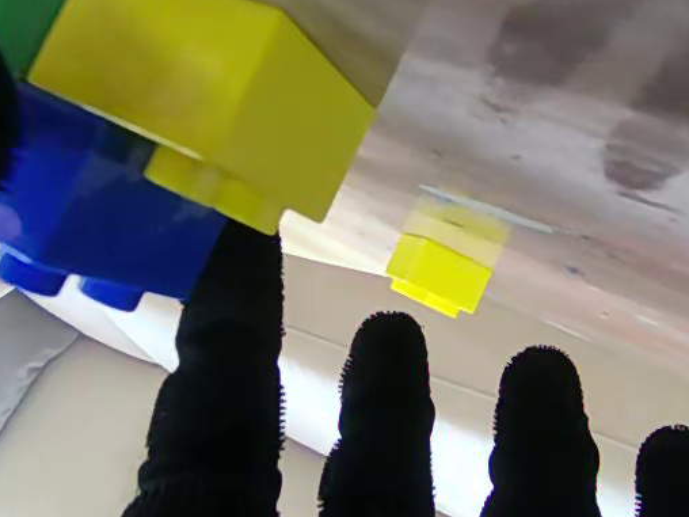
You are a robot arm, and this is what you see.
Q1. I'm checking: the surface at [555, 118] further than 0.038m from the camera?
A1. yes

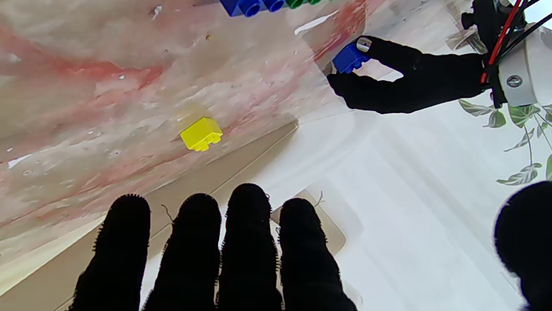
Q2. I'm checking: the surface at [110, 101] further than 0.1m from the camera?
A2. yes

